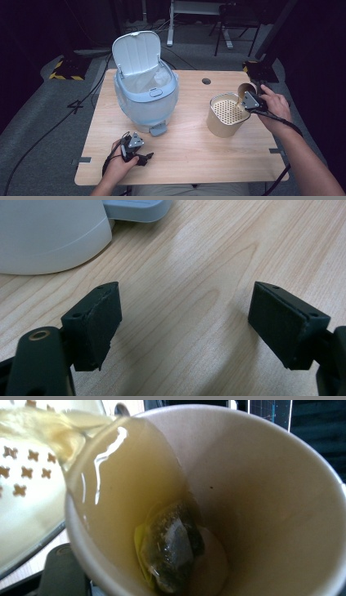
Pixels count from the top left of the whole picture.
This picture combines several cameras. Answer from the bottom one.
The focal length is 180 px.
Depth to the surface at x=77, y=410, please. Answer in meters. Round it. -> The camera sees the surface at x=77, y=410 at a depth of 0.25 meters.
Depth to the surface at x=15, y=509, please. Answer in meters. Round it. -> The camera sees the surface at x=15, y=509 at a depth of 0.19 meters.
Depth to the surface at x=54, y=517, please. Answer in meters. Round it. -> The camera sees the surface at x=54, y=517 at a depth of 0.22 meters.
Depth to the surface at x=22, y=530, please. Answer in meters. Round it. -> The camera sees the surface at x=22, y=530 at a depth of 0.19 meters.
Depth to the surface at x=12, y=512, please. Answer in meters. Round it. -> The camera sees the surface at x=12, y=512 at a depth of 0.18 meters.
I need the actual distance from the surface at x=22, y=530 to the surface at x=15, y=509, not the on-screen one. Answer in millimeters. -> The surface at x=22, y=530 and the surface at x=15, y=509 are 25 millimeters apart.
